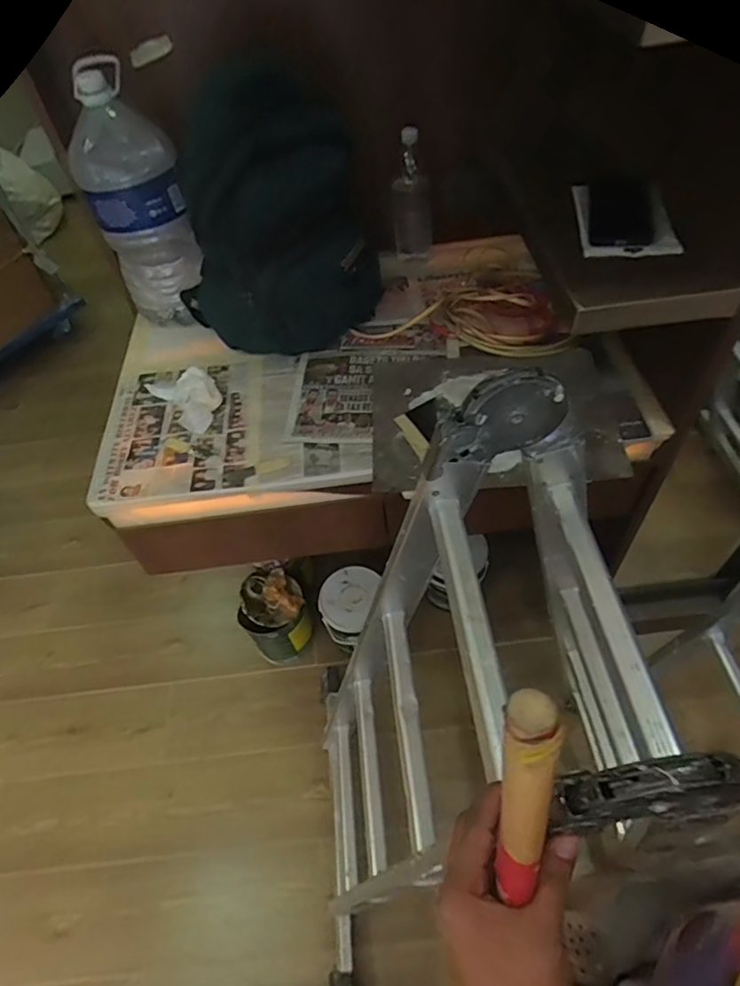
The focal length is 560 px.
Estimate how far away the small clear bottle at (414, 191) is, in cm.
116.4
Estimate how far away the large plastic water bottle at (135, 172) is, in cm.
103.0
